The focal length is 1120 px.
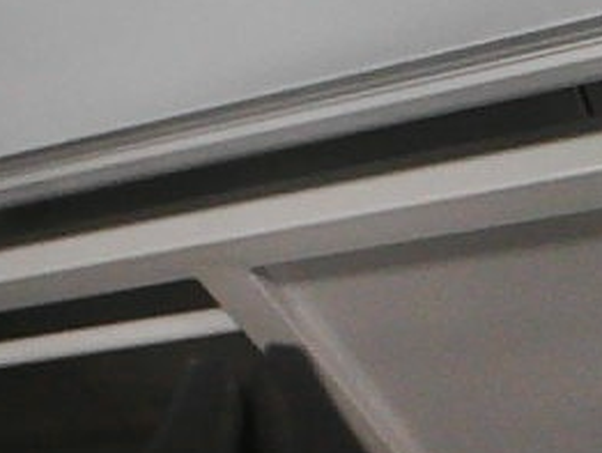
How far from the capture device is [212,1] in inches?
11.18

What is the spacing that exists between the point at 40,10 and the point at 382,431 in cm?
26.0

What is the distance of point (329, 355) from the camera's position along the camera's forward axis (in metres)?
0.436

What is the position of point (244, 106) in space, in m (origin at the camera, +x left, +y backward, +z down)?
(0.016, -0.316, -0.034)

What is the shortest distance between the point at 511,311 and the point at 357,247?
74 mm

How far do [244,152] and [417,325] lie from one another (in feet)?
0.405

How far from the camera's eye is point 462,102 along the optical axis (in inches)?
11.78

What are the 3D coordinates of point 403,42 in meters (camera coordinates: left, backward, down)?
(-0.027, -0.291, -0.048)

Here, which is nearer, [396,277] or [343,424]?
[343,424]

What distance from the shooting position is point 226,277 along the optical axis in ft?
1.263

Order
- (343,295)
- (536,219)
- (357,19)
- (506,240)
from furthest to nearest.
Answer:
(343,295) > (506,240) > (536,219) > (357,19)

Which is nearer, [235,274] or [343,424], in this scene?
[343,424]

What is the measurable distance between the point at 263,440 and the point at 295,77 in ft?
0.714

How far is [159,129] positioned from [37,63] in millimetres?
41

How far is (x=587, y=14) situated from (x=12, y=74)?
0.156 m

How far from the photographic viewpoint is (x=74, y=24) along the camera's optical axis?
0.294m

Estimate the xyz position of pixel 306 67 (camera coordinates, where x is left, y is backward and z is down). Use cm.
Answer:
(-0.2, -30.2, -4.3)

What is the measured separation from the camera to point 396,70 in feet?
0.978

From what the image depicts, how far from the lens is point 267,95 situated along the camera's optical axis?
311mm

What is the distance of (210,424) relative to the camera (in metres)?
0.097

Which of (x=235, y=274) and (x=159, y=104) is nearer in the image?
(x=159, y=104)

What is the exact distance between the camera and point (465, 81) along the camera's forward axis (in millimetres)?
295

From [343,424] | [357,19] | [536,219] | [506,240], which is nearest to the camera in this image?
[343,424]
